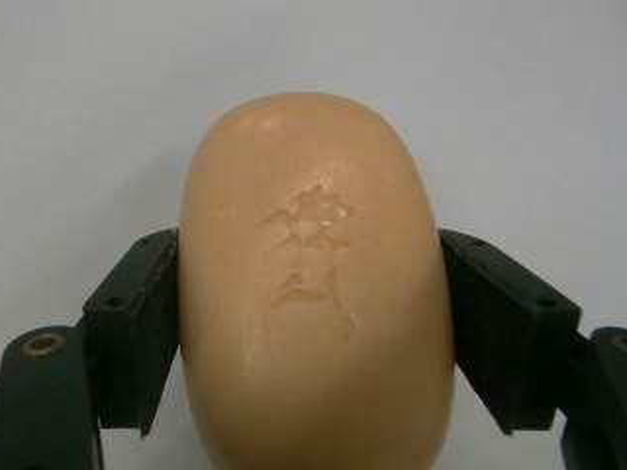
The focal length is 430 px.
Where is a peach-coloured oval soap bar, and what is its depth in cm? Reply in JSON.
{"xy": [316, 300], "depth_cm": 7.5}
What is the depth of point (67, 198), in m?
0.156
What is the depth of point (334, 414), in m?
0.071
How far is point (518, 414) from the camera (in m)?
0.070
